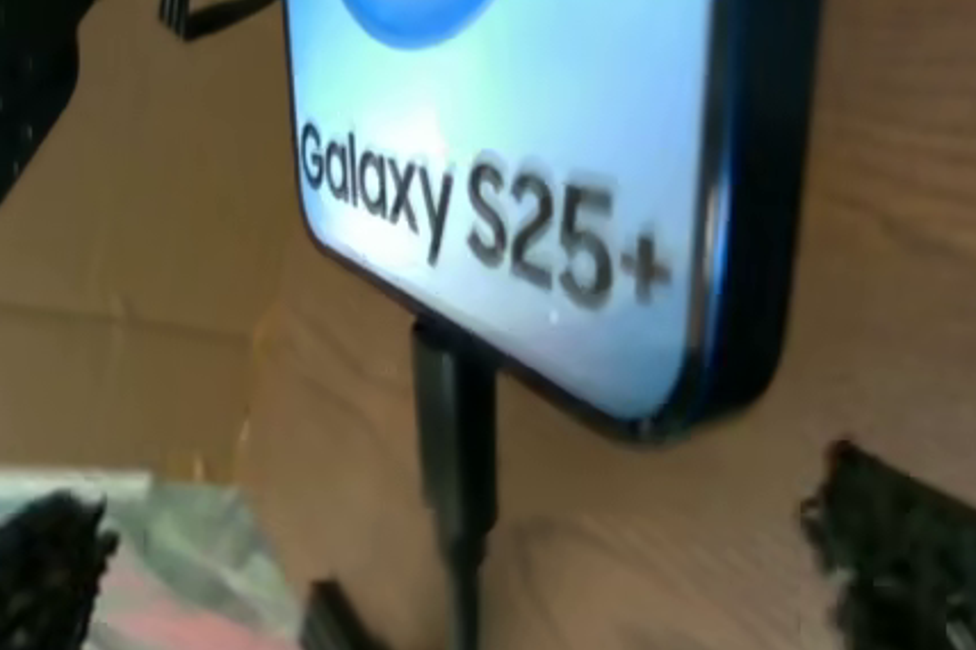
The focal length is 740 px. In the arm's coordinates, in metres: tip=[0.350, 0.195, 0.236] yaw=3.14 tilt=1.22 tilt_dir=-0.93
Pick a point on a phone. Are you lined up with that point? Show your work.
Phone: pixel (555, 5)
Spot straight below the gripper: right of the picture
Error right in the picture ≈ 0.057 m, ignoring height (the point only appears left of the landing spot because of the viewpoint)
Error up in the picture ≈ 0.029 m
Picture right, in the arm's axes = (cos(yaw), sin(yaw)) = (cos(3.14), sin(3.14)) = (-1.000, 0.002)
Picture up, in the arm's axes = (-sin(yaw), cos(yaw)) = (-0.002, -1.000)
Move = error right × picture right + error up × picture up = 0.057 × (-1.000, 0.002) + 0.029 × (-0.002, -1.000) = (-0.057, -0.029) m
Target = tip + move = (0.350, 0.195) + (-0.057, -0.029) = (0.293, 0.166) m
Distance to move = √((-0.057)² + (-0.029)²) = 0.064 m
Lined up (within 0.02 m)? 0.064 ≥ 0.02, so no
